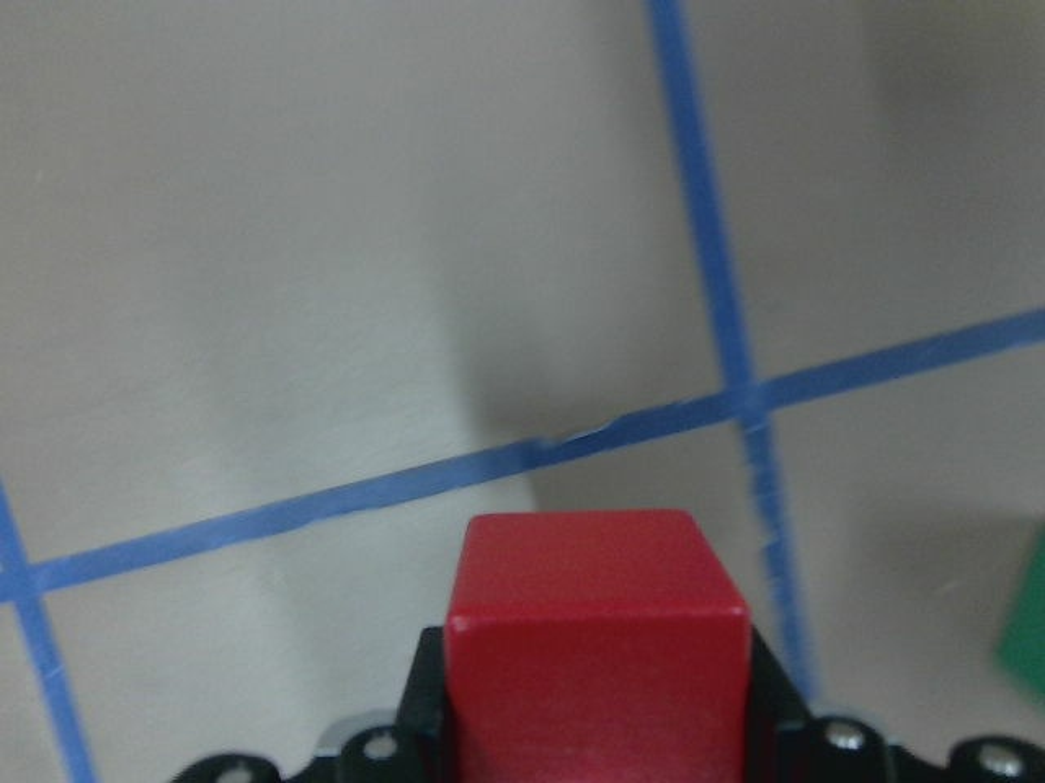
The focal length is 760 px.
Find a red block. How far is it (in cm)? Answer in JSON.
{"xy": [600, 627], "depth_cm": 12.3}
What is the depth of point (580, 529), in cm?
15.9
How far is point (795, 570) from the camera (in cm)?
24.1
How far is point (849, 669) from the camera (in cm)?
24.5
